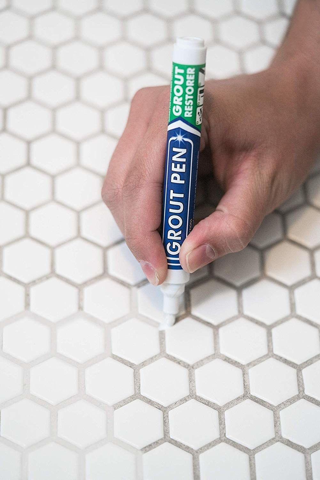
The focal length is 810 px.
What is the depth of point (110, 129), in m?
0.44
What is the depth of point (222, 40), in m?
0.47
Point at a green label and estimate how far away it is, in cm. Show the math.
Location: (187, 93)
Edge pixels: (187, 65), (187, 121)
Size in the image = 121 - 65 = 56 px
Real size ~ 2.3 cm
Depth = focal length * real size / size in the image = 810 * 2.3 / 56 = 33.3 cm
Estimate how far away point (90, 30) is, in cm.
47.9
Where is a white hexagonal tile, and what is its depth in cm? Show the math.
Location: (194, 424)
Edge pixels: (169, 418), (219, 430)
Size in the image = sqrt((219 - 169)**2 + (430 - 418)**2) = 51 px
Real size ~ 2.4 cm
Depth = focal length * real size / size in the image = 810 * 2.4 / 51 = 38.1 cm
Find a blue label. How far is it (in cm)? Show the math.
Location: (179, 188)
Edge pixels: (173, 268), (183, 120)
Size in the image = sqrt((183 - 173)**2 + (268 - 120)**2) = 148 px
Real size ~ 6.4 cm
Depth = focal length * real size / size in the image = 810 * 6.4 / 148 = 35.0 cm
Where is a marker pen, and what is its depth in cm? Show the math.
Location: (182, 164)
Edge pixels: (170, 325), (192, 37)
Size in the image = sqrt((192 - 170)**2 + (325 - 37)**2) = 289 px
Real size ~ 12.3 cm
Depth = focal length * real size / size in the image = 810 * 12.3 / 289 = 34.5 cm
